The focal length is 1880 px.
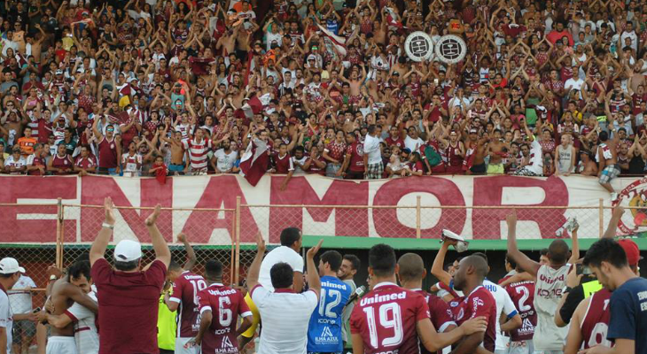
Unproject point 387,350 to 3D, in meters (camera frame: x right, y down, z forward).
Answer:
(0.48, 1.31, 14.10)

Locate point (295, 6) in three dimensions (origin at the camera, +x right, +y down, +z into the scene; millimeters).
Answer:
(-746, -4558, 50156)

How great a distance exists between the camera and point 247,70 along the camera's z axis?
46656 mm

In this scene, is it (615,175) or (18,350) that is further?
(615,175)

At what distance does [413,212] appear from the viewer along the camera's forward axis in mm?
34844

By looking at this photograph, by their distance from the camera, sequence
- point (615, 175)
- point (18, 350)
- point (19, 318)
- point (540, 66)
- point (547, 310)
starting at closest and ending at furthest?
point (547, 310) < point (19, 318) < point (18, 350) < point (615, 175) < point (540, 66)

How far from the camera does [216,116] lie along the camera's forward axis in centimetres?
4337

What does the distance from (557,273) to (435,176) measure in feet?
60.4

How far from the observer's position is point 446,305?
48.0 feet

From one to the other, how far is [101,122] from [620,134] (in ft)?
38.6

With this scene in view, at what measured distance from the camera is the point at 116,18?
51.1 m

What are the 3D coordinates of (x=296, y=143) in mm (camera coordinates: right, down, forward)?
(-584, -717, 40531)

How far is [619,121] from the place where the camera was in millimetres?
41312

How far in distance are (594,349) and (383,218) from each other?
22.5 metres

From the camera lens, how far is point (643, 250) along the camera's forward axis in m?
30.5

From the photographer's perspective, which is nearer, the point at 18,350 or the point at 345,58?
the point at 18,350

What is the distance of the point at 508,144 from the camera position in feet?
130

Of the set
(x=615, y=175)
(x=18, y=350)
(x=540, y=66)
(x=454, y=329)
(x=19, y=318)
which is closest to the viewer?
(x=454, y=329)

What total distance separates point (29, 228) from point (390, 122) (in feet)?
32.2

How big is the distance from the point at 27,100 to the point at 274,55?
640cm

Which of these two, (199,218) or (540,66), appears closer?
(199,218)

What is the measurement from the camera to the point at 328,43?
157 ft

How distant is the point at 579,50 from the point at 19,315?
78.7 feet
